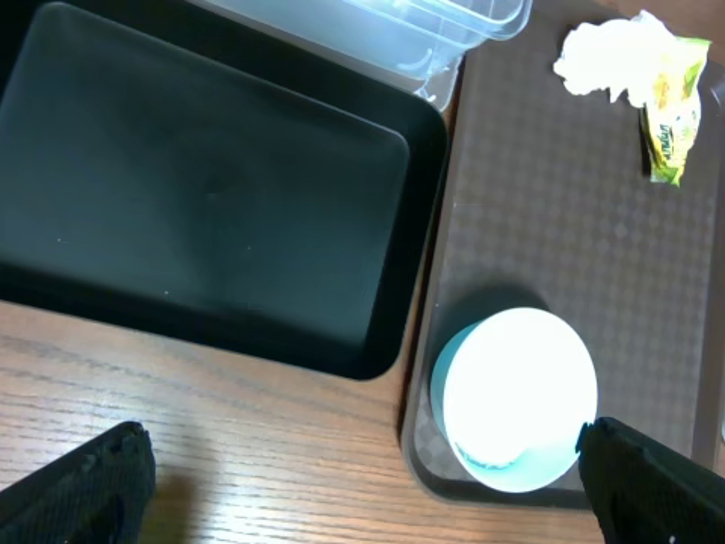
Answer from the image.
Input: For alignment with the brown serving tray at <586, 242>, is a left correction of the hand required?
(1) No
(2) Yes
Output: (1)
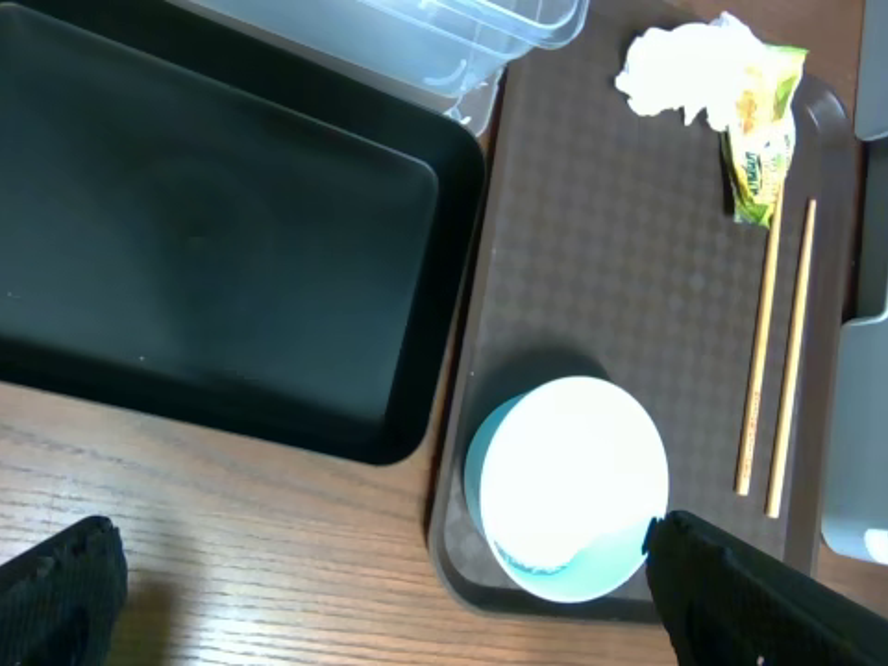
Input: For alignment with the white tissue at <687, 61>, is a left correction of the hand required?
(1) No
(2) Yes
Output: (1)
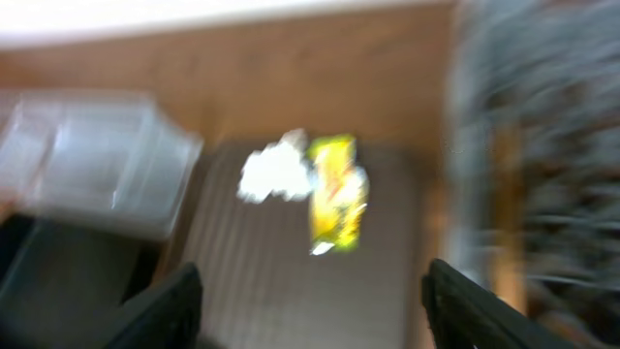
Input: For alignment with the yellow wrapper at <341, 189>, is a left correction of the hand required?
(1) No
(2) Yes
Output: (1)
